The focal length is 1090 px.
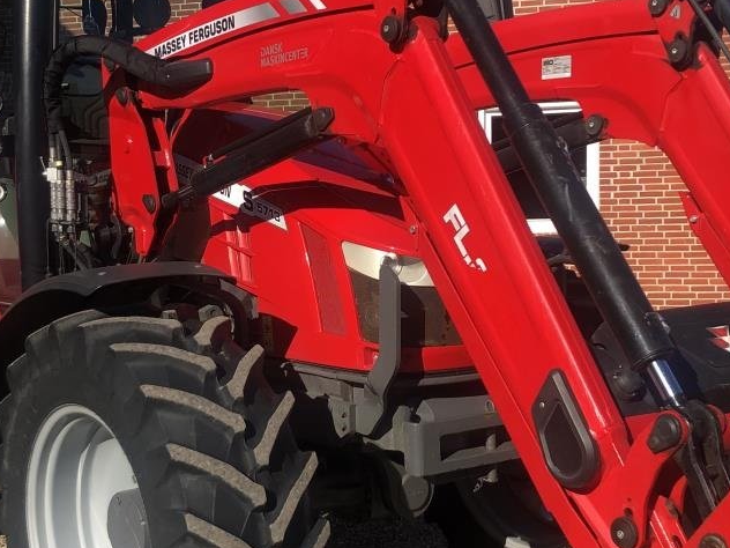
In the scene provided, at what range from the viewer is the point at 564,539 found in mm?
3335

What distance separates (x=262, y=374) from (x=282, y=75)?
2.68 feet

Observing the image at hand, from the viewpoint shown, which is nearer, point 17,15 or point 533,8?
point 17,15

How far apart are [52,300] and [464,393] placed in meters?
1.22

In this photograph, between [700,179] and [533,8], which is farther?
[533,8]

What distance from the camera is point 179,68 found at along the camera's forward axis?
126 inches

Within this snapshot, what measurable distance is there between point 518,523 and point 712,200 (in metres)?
1.14

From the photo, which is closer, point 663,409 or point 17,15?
point 663,409

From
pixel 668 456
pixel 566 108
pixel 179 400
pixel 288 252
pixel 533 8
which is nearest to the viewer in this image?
pixel 668 456

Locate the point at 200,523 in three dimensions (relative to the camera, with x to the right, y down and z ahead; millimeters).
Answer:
(-377, 571, 2467)

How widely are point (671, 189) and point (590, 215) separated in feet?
28.1

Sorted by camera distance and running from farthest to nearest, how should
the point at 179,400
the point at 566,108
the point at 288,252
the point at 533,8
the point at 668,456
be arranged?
the point at 533,8 → the point at 566,108 → the point at 288,252 → the point at 179,400 → the point at 668,456

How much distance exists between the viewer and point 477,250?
249cm

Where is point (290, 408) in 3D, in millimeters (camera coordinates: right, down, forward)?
(-181, 326, 2619)

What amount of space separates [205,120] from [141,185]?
0.97 ft

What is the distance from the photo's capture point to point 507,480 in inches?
134

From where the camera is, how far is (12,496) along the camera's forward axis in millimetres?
3100

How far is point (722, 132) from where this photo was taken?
9.86 feet

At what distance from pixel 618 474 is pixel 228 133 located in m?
1.82

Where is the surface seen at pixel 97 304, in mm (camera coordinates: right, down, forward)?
(-749, 86, 3023)

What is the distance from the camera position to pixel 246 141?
3.17 m

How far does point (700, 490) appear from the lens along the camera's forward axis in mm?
2190

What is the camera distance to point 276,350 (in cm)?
315
